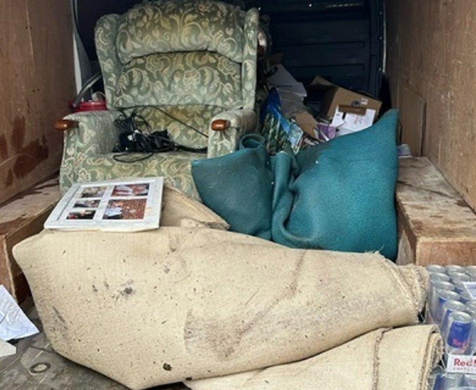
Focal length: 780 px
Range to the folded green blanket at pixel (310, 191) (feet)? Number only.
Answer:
8.7
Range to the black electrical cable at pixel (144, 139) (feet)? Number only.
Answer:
11.1
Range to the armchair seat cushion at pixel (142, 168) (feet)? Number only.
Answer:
10.0
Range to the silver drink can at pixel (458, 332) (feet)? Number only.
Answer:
6.7
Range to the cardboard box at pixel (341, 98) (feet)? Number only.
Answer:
14.0
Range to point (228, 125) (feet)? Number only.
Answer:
9.9
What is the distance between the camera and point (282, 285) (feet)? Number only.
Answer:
7.1
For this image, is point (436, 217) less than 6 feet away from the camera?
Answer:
No
